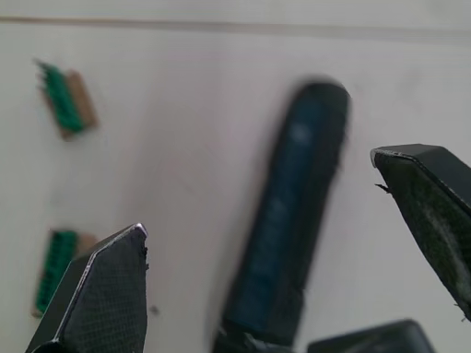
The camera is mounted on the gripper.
Q1. What's the distance to the screwdriver located at (x=290, y=223) from the camera position?
A1. It's 17.6 cm away.

Q2. Find the true width of the screwdriver located at (x=290, y=223).
A2. I'd say 3.3 cm.

Q3. Roughly how long would you say the screwdriver located at (x=290, y=223) is?
A3. Roughly 14.3 cm.

